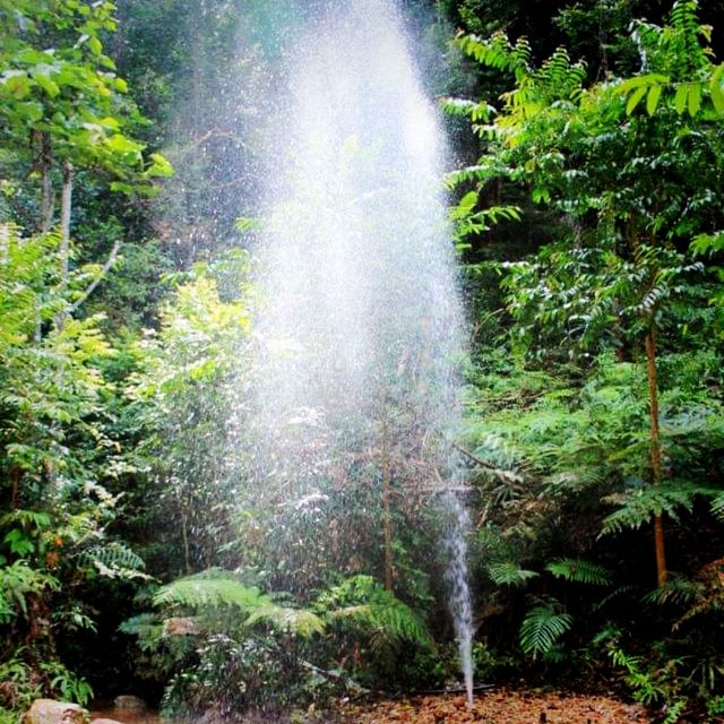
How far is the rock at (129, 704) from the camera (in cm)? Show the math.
Opposite edges: (113, 701), (146, 708)
Real size ≈ 23.5 cm
Apparent size = √((146 − 113)² + (708 − 701)²) = 34 px
Focal length ≈ 590 px
Depth = focal length × real size ÷ apparent size = 590 × 23.5 ÷ 34 = 407.8 cm
